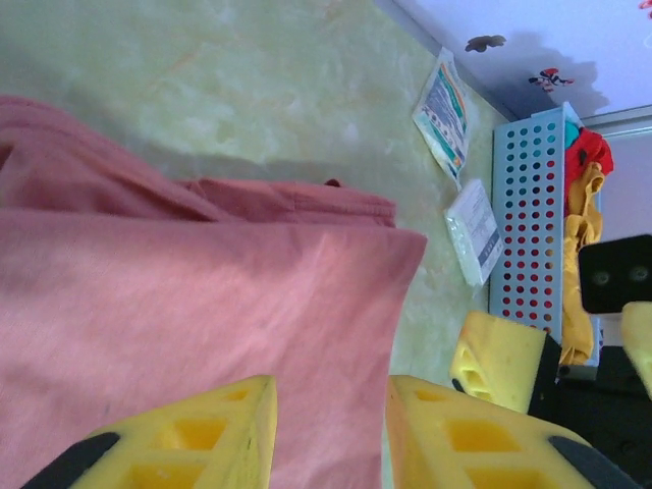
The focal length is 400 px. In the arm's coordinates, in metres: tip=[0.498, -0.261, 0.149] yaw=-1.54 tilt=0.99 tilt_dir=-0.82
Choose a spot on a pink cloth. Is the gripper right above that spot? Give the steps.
Pink cloth: at (155, 290)
Where the gripper would land: (167, 331)
Offset right in the image ≈ -0.009 m
Offset up in the image ≈ 0.015 m
Image right, in the arm's axes = (cos(yaw), sin(yaw)) = (cos(-1.54), sin(-1.54)) = (0.031, -1.000)
Image up, in the arm's axes = (-sin(yaw), cos(yaw)) = (1.000, 0.031)
Move = offset right × image right + offset up × image up = -0.009 × (0.031, -1.000) + 0.015 × (1.000, 0.031) = (0.015, 0.009) m
Goal = tip + move = (0.498, -0.261) + (0.015, 0.009) = (0.513, -0.252) m
Distance to move = √(0.015² + 0.009²) = 0.017 m
Lined up (within 0.02 m)? 0.017 < 0.02, so yes
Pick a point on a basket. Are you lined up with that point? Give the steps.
Basket: at (526, 282)
Where the gripper would land: (167, 331)
Offset right in the image ≈ 0.430 m
Offset up in the image ≈ 0.014 m
Image right, in the arm's axes = (cos(yaw), sin(yaw)) = (cos(-1.54), sin(-1.54)) = (0.031, -1.000)
Image up, in the arm's axes = (-sin(yaw), cos(yaw)) = (1.000, 0.031)
Move = offset right × image right + offset up × image up = 0.430 × (0.031, -1.000) + 0.014 × (1.000, 0.031) = (0.027, -0.430) m
Goal = tip + move = (0.498, -0.261) + (0.027, -0.430) = (0.525, -0.691) m
Distance to move = √(0.027² + (-0.430)²) = 0.431 m
Lined up (within 0.02 m)? 0.431 ≥ 0.02, so no
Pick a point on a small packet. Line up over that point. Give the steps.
Small packet: at (472, 224)
Where the gripper would land: (167, 331)
Offset right in the image ≈ 0.331 m
Offset up in the image ≈ 0.074 m
Image right, in the arm's axes = (cos(yaw), sin(yaw)) = (cos(-1.54), sin(-1.54)) = (0.031, -1.000)
Image up, in the arm's axes = (-sin(yaw), cos(yaw)) = (1.000, 0.031)
Move = offset right × image right + offset up × image up = 0.331 × (0.031, -1.000) + 0.074 × (1.000, 0.031) = (0.084, -0.329) m
Goal = tip + move = (0.498, -0.261) + (0.084, -0.329) = (0.582, -0.590) m
Distance to move = √(0.084² + (-0.329)²) = 0.340 m
Lined up before the move (within 0.02 m)? 0.340 ≥ 0.02, so no
